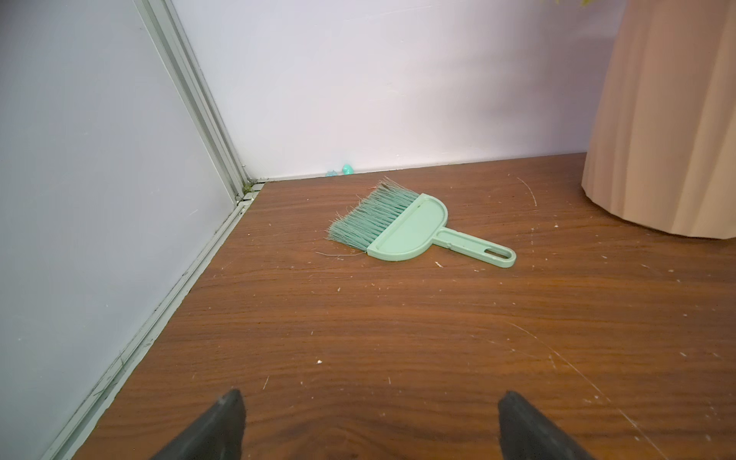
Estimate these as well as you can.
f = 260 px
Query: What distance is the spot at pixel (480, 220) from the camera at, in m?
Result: roughly 0.302 m
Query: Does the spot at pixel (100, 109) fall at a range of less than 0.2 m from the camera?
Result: nope
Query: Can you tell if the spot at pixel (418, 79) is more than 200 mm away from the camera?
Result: yep
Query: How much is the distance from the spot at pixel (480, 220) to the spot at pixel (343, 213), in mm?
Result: roughly 173 mm
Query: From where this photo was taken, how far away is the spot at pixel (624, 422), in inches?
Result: roughly 5.9 in
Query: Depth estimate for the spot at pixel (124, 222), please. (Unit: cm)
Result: roughly 28.5 cm
